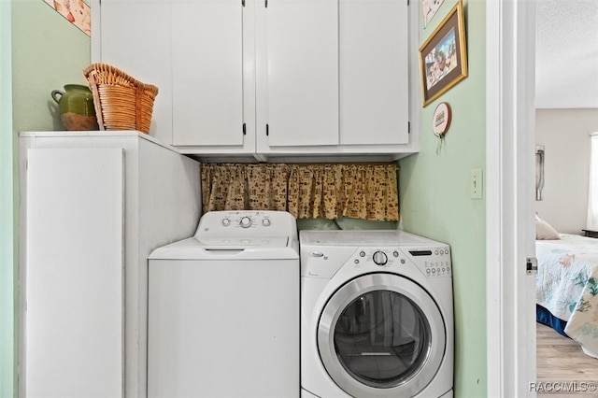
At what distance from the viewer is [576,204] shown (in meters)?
4.12

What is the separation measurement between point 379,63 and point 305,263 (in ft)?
3.79

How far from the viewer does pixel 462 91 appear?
1.25 m

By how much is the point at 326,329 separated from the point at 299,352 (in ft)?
0.57

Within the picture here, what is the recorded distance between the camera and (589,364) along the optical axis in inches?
82.1

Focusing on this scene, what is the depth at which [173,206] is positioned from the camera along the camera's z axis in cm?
159

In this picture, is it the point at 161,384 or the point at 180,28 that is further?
the point at 180,28

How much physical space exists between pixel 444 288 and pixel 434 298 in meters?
0.07

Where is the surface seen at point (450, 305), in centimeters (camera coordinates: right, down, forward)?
(65, 46, 132)

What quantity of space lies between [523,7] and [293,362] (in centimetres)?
155

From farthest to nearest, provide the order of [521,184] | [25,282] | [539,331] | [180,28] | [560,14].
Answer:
1. [539,331]
2. [560,14]
3. [180,28]
4. [25,282]
5. [521,184]

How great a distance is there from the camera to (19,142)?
122cm

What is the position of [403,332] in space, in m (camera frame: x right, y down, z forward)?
(0.45, 0.57, 1.32)

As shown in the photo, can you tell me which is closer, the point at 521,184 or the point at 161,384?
the point at 521,184

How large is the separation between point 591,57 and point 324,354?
12.0 feet

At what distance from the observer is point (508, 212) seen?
101 cm

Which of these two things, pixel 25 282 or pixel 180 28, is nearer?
pixel 25 282

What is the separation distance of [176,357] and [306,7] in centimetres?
184

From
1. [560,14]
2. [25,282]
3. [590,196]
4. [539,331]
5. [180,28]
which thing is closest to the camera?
[25,282]

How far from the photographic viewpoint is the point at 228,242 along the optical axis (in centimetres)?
154

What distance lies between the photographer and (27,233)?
1213mm

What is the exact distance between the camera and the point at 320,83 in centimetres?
169

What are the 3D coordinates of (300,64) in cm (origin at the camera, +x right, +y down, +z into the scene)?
(1, -74, 169)
